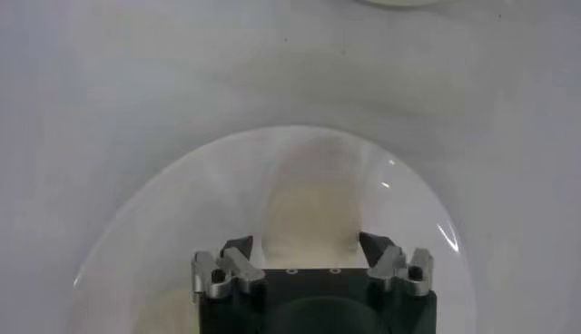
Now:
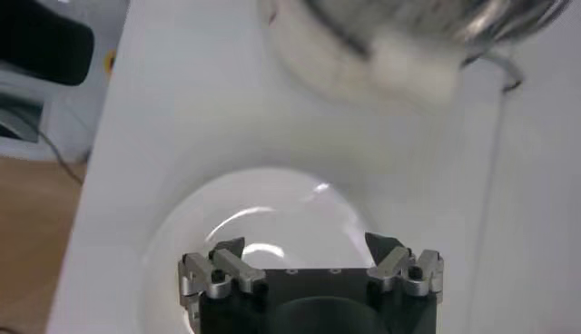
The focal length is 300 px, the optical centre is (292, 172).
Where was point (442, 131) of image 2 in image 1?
[535, 44]
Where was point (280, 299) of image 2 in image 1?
on the gripper
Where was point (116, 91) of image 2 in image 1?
out of view
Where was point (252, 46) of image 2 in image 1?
out of view
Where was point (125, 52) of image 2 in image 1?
out of view
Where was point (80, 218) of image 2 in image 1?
out of view
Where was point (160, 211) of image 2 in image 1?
[98, 223]
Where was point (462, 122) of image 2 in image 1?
[563, 29]
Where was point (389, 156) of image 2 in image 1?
[464, 91]
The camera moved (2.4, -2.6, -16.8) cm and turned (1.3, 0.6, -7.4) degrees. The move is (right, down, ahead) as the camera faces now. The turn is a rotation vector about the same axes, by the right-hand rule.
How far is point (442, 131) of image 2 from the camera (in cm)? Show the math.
Match in image 1: (535, 44)
Lens distortion: small
Without the rotation = (535, 44) rotated by (-1.3, -0.6, 7.4) degrees = (542, 84)
Parallax in x = 542 - 442 = 100 px
Pixels from centre = 542 - 292 = 250 px
Depth = (focal length * move right - pixels from centre * move ahead) / parallax = (300 * 2.4 - 250 * (-16.8)) / 100 = (720 - (-4200)) / 100 = 4920 / 100 = 49.2 cm
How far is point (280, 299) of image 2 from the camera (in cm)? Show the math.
Match in image 1: it moves with the camera, so can't triangulate
Estimated depth: about 14.3 cm
